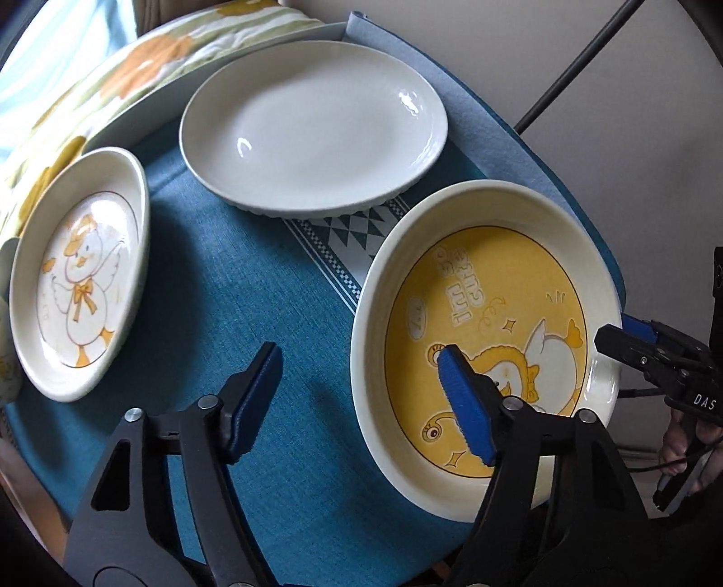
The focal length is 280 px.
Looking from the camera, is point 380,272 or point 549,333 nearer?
point 380,272

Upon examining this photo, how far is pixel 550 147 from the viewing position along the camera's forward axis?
1.330 feet

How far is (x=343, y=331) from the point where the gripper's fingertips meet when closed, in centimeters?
1.5

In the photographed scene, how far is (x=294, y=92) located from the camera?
0.18m

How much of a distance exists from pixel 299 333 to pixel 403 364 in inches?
2.10

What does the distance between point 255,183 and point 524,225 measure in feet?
0.56

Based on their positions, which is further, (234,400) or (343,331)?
(343,331)

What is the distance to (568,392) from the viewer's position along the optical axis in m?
0.13

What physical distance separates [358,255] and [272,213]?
52 millimetres

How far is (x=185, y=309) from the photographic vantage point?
128 mm

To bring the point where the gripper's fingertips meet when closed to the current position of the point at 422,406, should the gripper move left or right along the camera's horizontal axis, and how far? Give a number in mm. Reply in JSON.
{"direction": "right", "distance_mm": 29}

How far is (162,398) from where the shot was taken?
0.364 feet

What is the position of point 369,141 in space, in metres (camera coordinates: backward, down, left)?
(-0.173, -0.091, -0.005)

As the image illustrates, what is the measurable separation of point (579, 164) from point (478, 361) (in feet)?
1.62

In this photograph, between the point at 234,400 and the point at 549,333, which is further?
the point at 549,333

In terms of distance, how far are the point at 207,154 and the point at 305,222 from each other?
0.08 meters

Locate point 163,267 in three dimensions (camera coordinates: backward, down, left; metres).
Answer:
(-0.131, -0.005, 0.115)

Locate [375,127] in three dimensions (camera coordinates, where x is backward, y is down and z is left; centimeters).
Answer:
(-17.6, -10.4, -0.9)

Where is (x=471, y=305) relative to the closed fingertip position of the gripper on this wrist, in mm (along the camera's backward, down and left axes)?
(-10, -19, -59)

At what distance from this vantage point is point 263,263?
143 millimetres

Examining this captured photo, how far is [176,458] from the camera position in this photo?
102 millimetres

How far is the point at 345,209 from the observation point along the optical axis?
0.444 feet

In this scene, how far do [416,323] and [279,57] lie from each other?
21.9cm

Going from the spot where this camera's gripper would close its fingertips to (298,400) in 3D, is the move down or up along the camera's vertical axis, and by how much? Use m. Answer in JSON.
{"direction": "down", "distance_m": 0.027}

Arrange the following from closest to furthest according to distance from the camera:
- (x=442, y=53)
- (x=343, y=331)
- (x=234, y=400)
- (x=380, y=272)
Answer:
(x=234, y=400) → (x=380, y=272) → (x=343, y=331) → (x=442, y=53)

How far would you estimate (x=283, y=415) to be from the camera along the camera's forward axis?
0.12 meters

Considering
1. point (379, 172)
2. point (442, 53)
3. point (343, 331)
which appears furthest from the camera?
point (442, 53)
